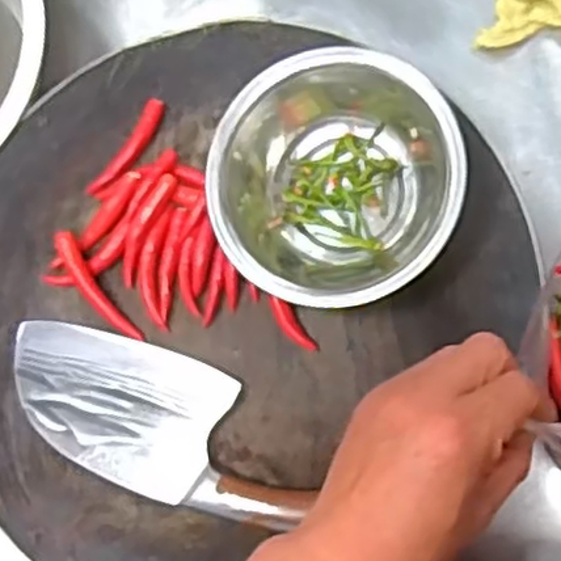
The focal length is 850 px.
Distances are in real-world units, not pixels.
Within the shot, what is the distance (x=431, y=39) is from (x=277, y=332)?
0.879 ft

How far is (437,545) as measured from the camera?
1.158 feet

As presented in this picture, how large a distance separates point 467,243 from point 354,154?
3.77 inches

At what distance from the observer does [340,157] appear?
58.0 centimetres

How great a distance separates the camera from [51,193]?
2.042 feet

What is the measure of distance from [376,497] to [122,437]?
0.818ft

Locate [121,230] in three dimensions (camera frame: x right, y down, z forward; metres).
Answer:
(-0.107, -0.033, 0.592)

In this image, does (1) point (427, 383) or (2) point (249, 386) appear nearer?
(1) point (427, 383)

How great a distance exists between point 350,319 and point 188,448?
0.136 m

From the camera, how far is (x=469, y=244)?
21.71 inches

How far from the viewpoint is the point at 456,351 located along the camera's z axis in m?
0.388

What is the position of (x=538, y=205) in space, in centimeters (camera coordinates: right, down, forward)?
(19.2, -5.5, 62.8)

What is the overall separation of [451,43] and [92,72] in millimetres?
268

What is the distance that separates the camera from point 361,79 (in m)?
0.539

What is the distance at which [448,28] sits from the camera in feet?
2.187

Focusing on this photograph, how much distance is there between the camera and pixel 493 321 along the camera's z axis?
0.530 metres

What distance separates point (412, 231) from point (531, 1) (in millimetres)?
220

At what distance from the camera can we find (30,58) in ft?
2.106

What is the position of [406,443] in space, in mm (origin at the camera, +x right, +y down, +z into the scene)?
(55, 70, 357)
